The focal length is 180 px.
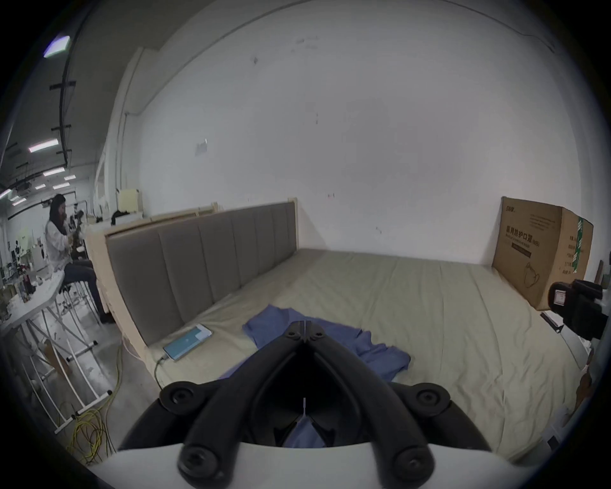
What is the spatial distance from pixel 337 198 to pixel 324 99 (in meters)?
0.741

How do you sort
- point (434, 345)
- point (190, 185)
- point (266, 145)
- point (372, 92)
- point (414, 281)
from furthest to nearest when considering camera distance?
point (190, 185) > point (266, 145) > point (372, 92) > point (414, 281) > point (434, 345)

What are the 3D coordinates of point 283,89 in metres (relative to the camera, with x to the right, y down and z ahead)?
(-0.178, -1.225, 1.074)

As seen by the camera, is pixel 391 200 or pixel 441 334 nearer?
pixel 441 334

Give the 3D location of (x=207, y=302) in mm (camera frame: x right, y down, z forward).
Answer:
(-372, 216, 602)

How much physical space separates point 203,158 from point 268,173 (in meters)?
0.865

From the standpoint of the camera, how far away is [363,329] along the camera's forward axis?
1.628 ft

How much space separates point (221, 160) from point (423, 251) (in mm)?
1817

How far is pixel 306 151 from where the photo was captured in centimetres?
116.4

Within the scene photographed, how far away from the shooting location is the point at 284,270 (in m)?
0.963

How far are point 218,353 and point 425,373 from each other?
0.537m

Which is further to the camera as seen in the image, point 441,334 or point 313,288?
point 313,288

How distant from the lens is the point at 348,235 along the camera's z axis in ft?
4.006

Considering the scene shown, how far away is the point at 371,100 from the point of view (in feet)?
2.925

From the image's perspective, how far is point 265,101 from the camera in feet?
3.770

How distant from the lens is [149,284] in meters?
0.386

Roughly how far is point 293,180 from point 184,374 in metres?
1.260

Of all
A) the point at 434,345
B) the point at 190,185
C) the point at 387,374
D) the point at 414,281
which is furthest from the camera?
the point at 190,185

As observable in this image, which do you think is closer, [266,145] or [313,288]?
[313,288]

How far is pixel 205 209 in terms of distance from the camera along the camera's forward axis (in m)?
1.436

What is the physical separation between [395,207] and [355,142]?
49.3 centimetres

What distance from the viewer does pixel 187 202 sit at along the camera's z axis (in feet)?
5.868

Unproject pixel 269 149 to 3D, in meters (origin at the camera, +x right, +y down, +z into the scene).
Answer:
(-0.283, -0.741, 1.260)
